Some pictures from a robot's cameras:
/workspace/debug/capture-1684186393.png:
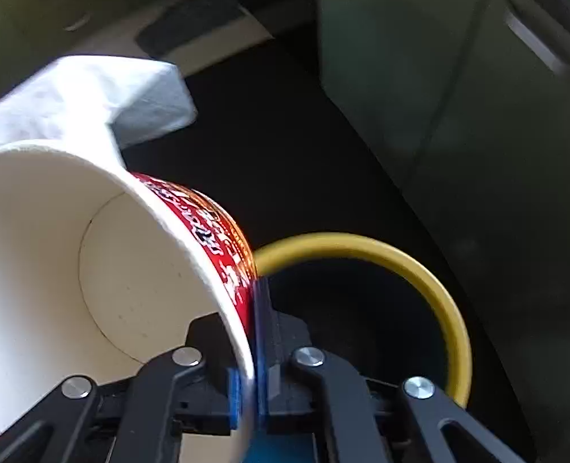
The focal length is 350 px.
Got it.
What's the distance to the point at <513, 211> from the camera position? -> 20.5 in
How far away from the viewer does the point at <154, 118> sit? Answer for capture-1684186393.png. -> 18.8 in
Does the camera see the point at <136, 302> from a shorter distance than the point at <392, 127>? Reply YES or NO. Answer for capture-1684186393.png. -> YES
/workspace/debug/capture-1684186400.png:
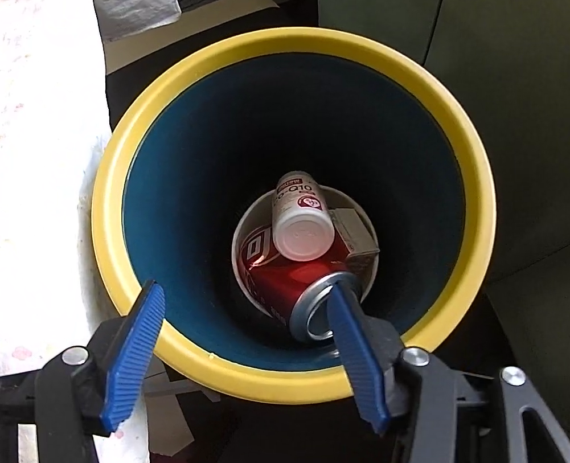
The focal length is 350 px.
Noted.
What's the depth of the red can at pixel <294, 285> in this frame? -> 9.9 in
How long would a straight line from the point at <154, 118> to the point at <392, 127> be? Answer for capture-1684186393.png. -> 22.1 in
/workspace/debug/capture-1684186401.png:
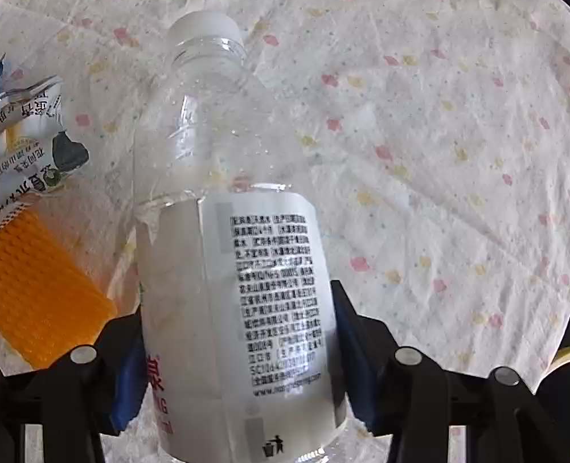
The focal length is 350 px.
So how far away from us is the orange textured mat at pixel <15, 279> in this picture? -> 5.1 in
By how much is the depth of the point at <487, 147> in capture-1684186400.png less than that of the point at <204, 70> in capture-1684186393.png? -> 25.6 in
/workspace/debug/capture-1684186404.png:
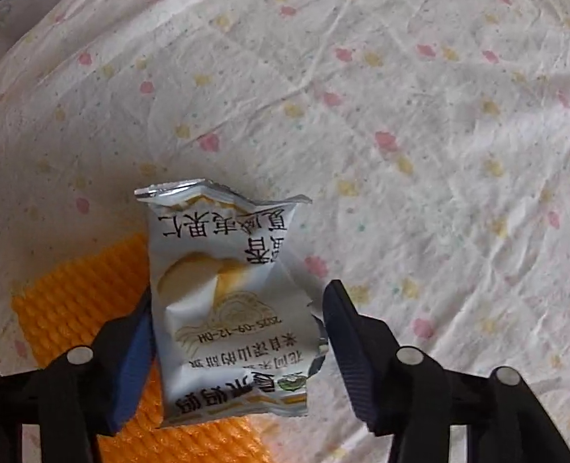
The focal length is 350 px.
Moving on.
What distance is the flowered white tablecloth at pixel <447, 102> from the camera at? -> 5.6 in
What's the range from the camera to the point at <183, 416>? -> 3.7 in
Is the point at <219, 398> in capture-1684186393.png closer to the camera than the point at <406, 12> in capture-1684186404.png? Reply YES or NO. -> YES
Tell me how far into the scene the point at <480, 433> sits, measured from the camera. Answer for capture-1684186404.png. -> 2.3 in
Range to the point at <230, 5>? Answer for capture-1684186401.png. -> 7.0 in
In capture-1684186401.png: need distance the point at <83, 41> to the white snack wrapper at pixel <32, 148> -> 3.6 in
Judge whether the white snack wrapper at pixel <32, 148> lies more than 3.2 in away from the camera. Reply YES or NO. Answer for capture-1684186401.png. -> YES
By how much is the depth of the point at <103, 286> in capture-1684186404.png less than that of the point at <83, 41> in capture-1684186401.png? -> 2.0 in
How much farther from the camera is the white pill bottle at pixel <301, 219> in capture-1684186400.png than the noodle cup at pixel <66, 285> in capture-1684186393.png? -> 4.3 in
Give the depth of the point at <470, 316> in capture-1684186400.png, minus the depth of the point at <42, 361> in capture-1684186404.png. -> 25.8 in
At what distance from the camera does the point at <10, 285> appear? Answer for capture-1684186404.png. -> 5.6 in
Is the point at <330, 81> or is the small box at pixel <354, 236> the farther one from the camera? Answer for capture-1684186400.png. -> The small box at pixel <354, 236>
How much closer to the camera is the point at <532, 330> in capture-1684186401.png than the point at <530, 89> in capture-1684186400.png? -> 7.1 in
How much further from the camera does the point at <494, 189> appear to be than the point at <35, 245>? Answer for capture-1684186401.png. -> 1.9 in
